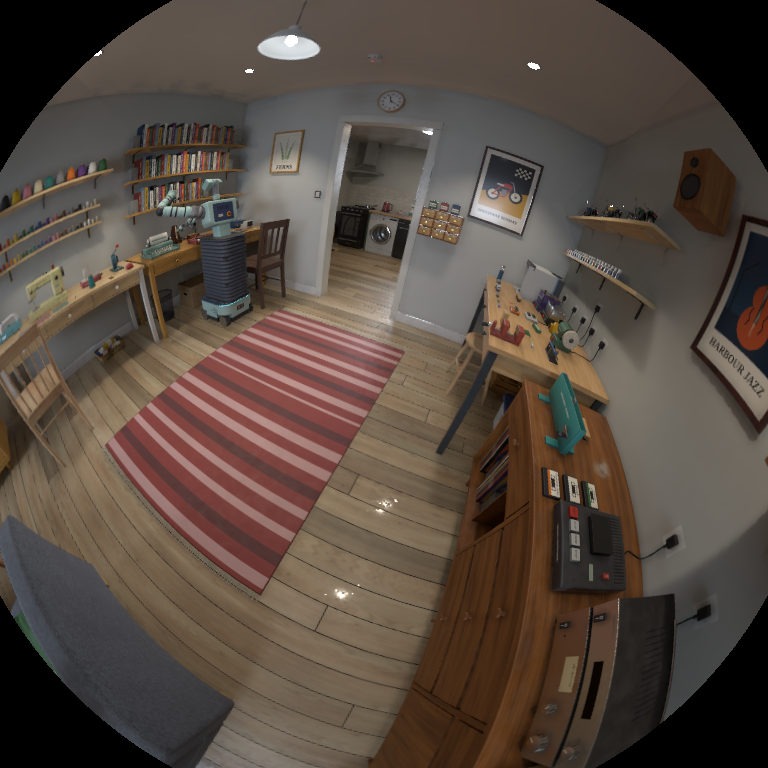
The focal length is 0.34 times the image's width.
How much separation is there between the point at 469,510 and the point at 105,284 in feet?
9.23

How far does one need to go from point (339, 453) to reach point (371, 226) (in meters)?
4.90

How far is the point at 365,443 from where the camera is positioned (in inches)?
60.32

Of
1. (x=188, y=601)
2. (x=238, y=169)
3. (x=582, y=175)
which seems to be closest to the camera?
(x=188, y=601)

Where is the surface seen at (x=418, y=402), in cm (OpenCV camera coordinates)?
(24.8, 13.3, 188.7)

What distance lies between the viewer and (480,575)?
64.0 cm

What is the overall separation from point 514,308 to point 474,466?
3.259 ft

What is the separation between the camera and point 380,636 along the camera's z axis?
746 millimetres

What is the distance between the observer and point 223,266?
1.81 meters

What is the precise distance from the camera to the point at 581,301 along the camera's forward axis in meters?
1.50

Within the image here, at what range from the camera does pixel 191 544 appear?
839 mm

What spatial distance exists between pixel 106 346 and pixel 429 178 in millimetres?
3345

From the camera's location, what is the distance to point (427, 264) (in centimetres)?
233.9

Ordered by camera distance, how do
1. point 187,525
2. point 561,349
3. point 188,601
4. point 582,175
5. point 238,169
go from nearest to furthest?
point 188,601, point 187,525, point 561,349, point 582,175, point 238,169

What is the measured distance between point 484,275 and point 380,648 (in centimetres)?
275.9

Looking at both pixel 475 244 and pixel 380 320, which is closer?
pixel 475 244

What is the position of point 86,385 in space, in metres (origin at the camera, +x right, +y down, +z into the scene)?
(-2.569, 0.013, 1.225)

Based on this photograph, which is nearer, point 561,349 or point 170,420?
point 561,349

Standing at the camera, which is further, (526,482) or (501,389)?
(501,389)

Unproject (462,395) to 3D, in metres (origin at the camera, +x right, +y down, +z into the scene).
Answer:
(0.625, 0.092, 2.041)

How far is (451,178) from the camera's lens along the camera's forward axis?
1.77m

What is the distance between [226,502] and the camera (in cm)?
105.8

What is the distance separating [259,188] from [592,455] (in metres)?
3.78
